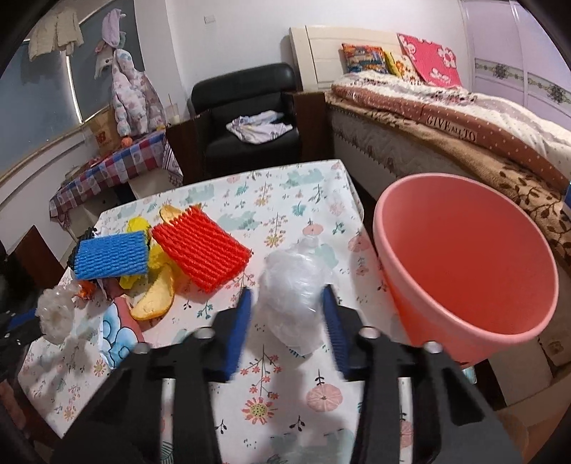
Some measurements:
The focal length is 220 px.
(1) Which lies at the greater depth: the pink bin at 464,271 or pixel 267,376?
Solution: the pink bin at 464,271
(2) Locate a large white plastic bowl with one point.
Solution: The camera can't see the large white plastic bowl from here.
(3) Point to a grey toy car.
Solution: There isn't a grey toy car in this view.
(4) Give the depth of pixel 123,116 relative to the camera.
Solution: about 104 centimeters
